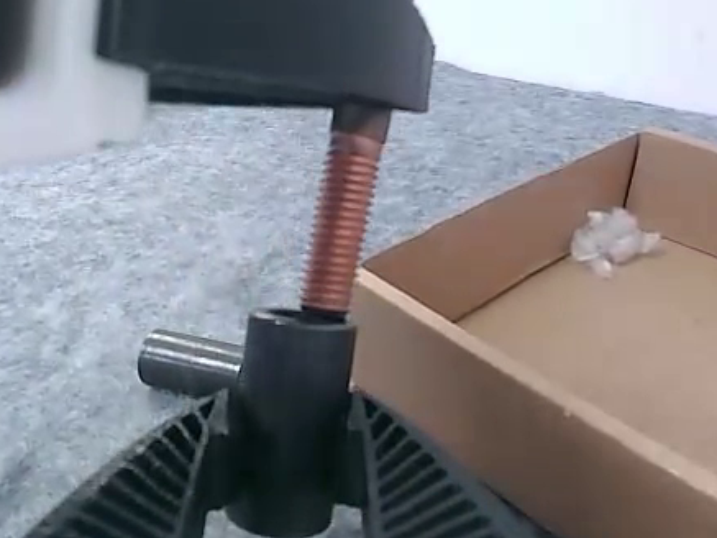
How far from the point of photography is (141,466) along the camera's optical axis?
3.92 inches

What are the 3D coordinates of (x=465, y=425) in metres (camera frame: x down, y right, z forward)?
(0.036, 0.025, 0.176)

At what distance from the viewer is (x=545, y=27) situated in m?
0.403

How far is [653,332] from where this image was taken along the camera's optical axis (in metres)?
0.238

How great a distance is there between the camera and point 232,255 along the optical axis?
0.278 meters

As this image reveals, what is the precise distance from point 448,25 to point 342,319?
0.352m

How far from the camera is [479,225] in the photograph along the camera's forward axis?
23.0 centimetres

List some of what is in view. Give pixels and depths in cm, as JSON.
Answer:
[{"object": "black sleeve", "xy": [286, 422], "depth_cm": 11.2}]

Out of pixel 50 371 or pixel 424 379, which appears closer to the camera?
pixel 424 379

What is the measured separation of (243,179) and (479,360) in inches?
7.52

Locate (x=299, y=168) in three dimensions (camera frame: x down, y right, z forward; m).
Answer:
(-0.046, -0.027, 0.335)

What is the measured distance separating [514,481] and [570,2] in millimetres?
296

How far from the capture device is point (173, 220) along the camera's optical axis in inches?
11.79

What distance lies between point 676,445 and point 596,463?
0.065 m

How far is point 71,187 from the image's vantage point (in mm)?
322

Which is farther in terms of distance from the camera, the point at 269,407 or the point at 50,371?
the point at 50,371

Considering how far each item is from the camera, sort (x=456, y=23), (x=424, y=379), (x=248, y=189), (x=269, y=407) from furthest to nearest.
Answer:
(x=456, y=23)
(x=248, y=189)
(x=424, y=379)
(x=269, y=407)

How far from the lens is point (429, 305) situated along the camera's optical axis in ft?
0.746
